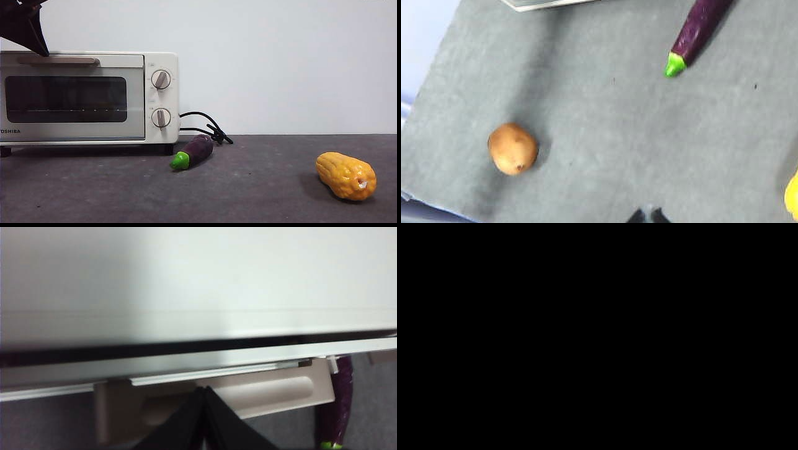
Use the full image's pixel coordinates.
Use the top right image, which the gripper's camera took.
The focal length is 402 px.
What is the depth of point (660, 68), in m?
0.544
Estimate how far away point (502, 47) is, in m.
0.773
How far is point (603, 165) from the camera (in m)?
0.541
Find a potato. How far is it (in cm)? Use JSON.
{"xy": [512, 148], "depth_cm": 57.4}
